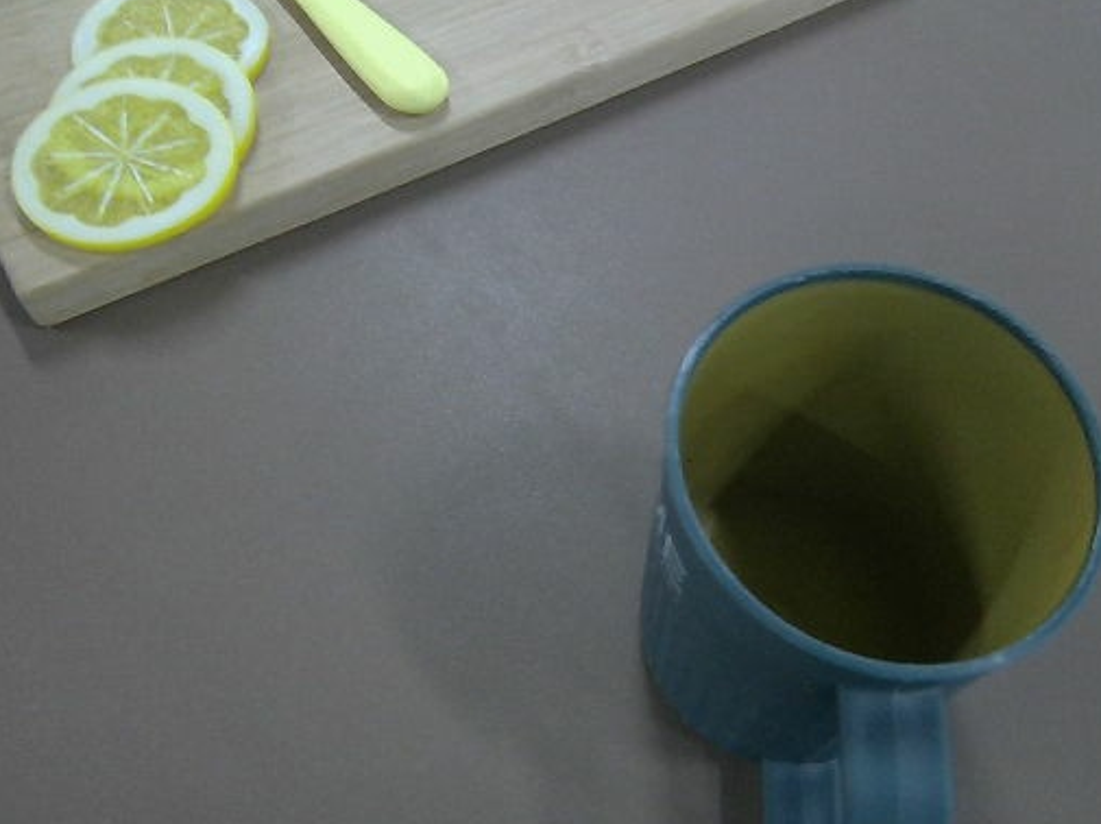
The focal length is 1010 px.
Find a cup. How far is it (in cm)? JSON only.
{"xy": [884, 511], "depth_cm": 26.1}
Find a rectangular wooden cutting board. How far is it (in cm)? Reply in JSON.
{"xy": [550, 18], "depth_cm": 34.1}
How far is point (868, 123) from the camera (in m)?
0.358
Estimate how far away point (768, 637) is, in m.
0.166
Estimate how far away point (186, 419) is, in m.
0.274
